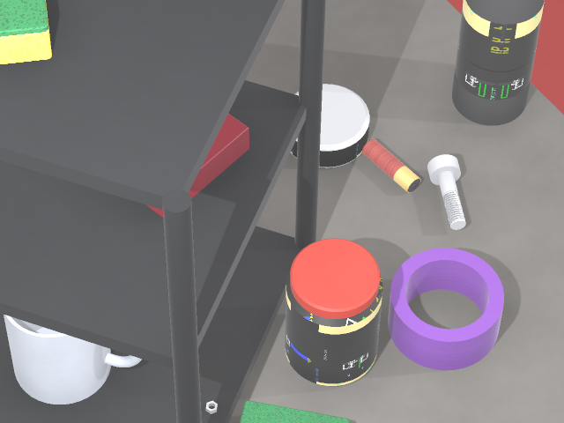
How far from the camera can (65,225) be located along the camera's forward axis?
1.579 meters

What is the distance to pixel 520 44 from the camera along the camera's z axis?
184.3cm

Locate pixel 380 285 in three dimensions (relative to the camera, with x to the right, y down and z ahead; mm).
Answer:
(86, 65, 1690)

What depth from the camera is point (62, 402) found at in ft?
5.629

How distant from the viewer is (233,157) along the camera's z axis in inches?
63.48

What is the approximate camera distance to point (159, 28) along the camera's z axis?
142.9cm

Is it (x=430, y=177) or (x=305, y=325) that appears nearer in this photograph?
(x=305, y=325)

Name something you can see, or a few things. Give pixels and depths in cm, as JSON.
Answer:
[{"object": "bolt", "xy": [447, 179], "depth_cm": 186.6}]

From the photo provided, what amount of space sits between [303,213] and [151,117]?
0.421m

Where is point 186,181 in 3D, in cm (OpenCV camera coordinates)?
(-6.6, -2.1, 134.4)

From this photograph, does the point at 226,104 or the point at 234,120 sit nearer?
the point at 226,104

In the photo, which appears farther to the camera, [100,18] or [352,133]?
[352,133]

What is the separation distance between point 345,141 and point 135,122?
20.79 inches

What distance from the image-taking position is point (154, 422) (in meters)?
1.709

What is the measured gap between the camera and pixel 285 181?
6.203 feet

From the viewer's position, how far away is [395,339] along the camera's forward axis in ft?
5.817

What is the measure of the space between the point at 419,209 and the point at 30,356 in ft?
1.397

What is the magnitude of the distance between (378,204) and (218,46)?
49.0 cm
